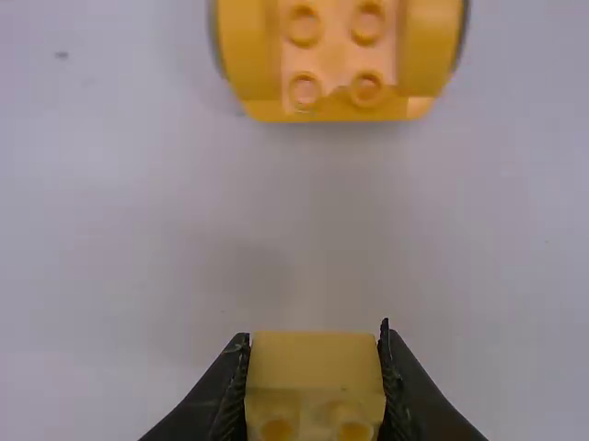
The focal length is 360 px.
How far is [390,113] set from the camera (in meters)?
0.09

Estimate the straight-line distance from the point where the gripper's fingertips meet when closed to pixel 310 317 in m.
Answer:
0.04

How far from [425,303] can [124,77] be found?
12.9 centimetres

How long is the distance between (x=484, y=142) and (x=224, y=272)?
9.9cm

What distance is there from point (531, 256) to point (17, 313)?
0.656ft

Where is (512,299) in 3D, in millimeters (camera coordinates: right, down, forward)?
(73, 26, 124)

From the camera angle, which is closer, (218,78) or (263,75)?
(263,75)

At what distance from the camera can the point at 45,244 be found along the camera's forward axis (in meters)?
0.14

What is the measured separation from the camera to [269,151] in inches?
4.72

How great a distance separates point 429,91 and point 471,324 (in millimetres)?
84

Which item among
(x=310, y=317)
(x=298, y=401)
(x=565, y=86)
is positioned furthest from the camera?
(x=310, y=317)

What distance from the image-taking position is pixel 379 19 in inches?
3.30

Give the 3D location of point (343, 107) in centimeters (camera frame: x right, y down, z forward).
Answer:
(1.1, -3.1, 9.4)

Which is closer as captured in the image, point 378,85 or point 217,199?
point 378,85

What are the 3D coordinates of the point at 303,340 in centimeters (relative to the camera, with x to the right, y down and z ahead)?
(0.0, 2.7, 8.2)

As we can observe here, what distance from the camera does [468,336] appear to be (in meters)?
0.13

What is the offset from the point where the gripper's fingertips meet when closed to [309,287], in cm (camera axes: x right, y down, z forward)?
(0.2, -1.1, 3.6)

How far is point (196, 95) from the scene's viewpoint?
0.386 feet

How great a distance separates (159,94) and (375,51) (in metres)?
0.07

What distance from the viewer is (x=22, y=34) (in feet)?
0.39

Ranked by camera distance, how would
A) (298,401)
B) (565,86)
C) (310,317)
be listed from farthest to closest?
(310,317) → (565,86) → (298,401)

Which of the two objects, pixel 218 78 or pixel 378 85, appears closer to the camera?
pixel 378 85

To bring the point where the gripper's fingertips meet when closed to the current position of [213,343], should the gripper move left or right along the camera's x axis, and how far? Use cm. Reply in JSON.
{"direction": "left", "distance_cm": 3.6}

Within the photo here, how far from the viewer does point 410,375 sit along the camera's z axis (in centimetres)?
6.6

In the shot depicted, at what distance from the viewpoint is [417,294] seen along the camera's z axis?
0.13 meters

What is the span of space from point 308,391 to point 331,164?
0.07 meters

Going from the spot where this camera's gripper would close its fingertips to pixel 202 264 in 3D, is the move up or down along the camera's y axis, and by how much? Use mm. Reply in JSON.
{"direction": "up", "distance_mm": 20}
